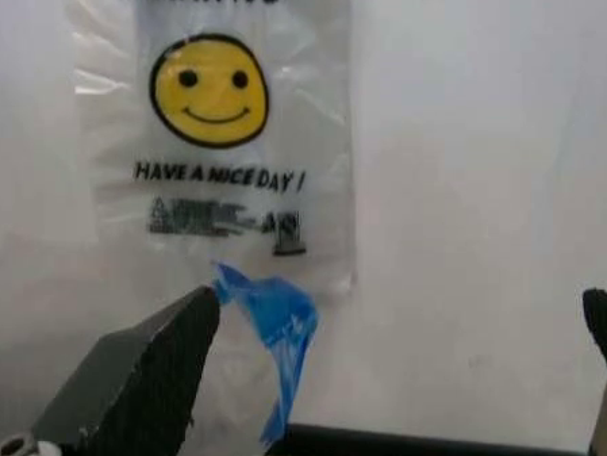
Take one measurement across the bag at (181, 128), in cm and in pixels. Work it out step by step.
Real span ≈ 30.1 cm
Endpoints: (82, 130), (349, 125)
Span in the image = √((349 − 82)² + (130 − 125)²) = 267 px
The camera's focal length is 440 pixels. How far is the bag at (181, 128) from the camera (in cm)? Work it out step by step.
Distance from the camera = focal length × real span / span in the image = 440 × 30.1 / 267 = 49.6 cm
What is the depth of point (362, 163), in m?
0.504
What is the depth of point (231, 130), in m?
0.481
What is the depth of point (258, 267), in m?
0.537
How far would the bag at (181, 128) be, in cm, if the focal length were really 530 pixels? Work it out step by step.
Distance from the camera = focal length × real span / span in the image = 530 × 30.1 / 267 = 59.7 cm
